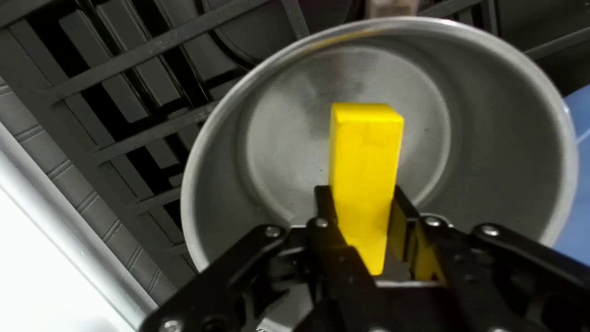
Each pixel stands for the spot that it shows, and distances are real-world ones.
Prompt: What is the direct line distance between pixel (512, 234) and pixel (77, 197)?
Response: About 389 mm

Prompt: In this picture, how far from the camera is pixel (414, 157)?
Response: About 241 mm

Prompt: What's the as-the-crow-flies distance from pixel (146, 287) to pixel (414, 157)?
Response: About 346 mm

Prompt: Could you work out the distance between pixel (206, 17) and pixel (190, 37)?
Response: About 16 mm

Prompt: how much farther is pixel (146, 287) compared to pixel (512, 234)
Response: About 289 mm

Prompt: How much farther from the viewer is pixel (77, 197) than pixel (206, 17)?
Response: About 145 mm

